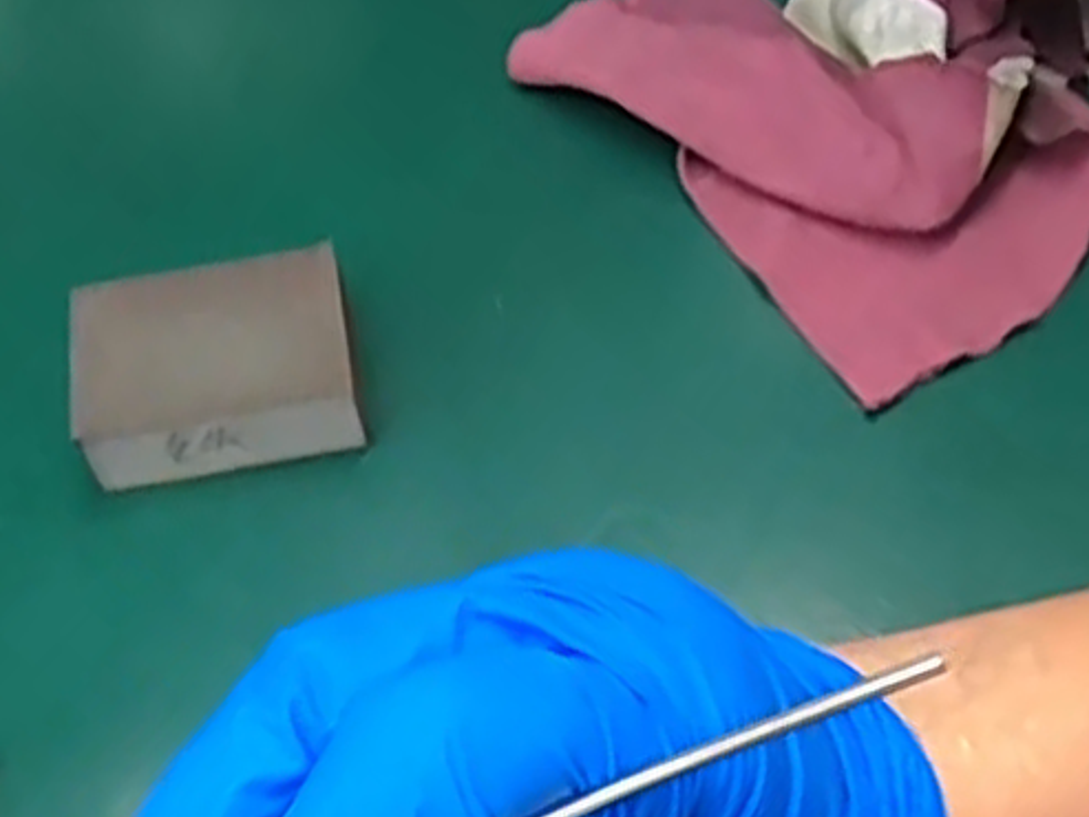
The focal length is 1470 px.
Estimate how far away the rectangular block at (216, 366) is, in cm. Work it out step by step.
Endpoints: (68, 395), (351, 344)
Physical size: about 7.5 cm
Size in the image = sqrt((351 - 68)^2 + (395 - 344)^2) = 288 px
Distance from the camera = focal length * physical size / size in the image = 1470 * 7.5 / 288 = 38.3 cm
